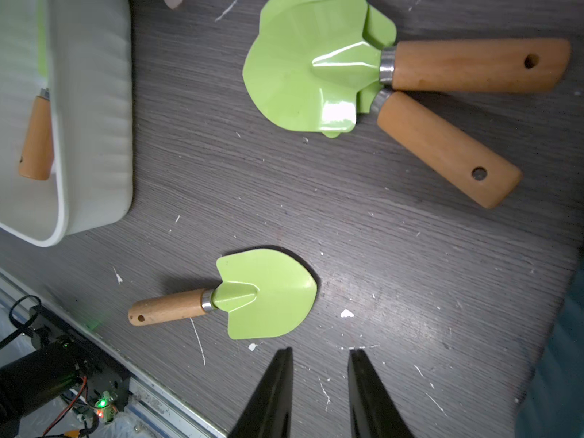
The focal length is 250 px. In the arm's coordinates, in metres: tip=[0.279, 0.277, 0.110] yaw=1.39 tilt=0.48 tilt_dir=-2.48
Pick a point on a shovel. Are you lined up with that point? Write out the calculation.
Shovel: pixel (265, 292)
Where the gripper would land: (374, 274)
Gap right in the picture ~ -0.089 m
Gap up in the picture ~ -0.024 m
Picture right, in the arm's axes = (cos(yaw), sin(yaw)) = (cos(1.39), sin(1.39)) = (0.180, 0.984)
Picture up, in the arm's axes = (-sin(yaw), cos(yaw)) = (-0.984, 0.180)
Move = gap right * picture right + gap up * picture up = -0.089 * (0.180, 0.984) + (-0.024) * (-0.984, 0.180) = (0.008, -0.092) m
Target = tip + move = (0.279, 0.277) + (0.008, -0.092) = (0.287, 0.185) m
Length of the move = sqrt(0.008**2 + (-0.092)**2) = 0.092 m
Lined up (within 0.02 m)? 0.092 >= 0.02, so no
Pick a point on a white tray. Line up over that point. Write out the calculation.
White tray: pixel (83, 198)
Where the gripper would land: (374, 274)
Gap right in the picture ~ -0.235 m
Gap up in the picture ~ 0.050 m
Picture right, in the arm's axes = (cos(yaw), sin(yaw)) = (cos(1.39), sin(1.39)) = (0.180, 0.984)
Picture up, in the arm's axes = (-sin(yaw), cos(yaw)) = (-0.984, 0.180)
Move = gap right * picture right + gap up * picture up = -0.235 * (0.180, 0.984) + 0.050 * (-0.984, 0.180) = (-0.091, -0.222) m
Target = tip + move = (0.279, 0.277) + (-0.091, -0.222) = (0.188, 0.055) m
Length of the move = sqrt((-0.091)**2 + (-0.222)**2) = 0.240 m
Already lined up (within 0.02 m)? 0.240 >= 0.02, so no
